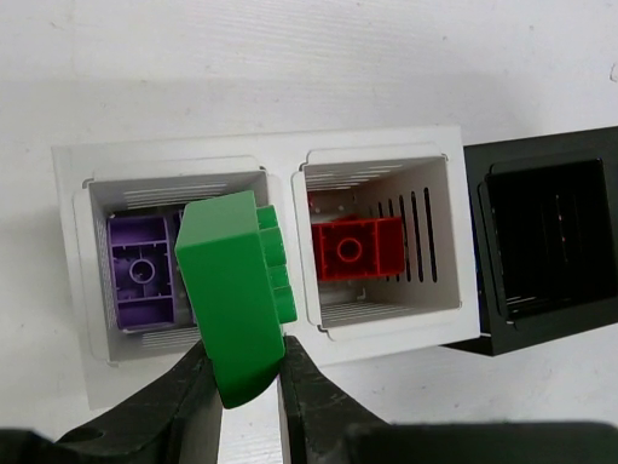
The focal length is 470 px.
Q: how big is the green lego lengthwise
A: 5 centimetres
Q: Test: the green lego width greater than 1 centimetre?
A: yes
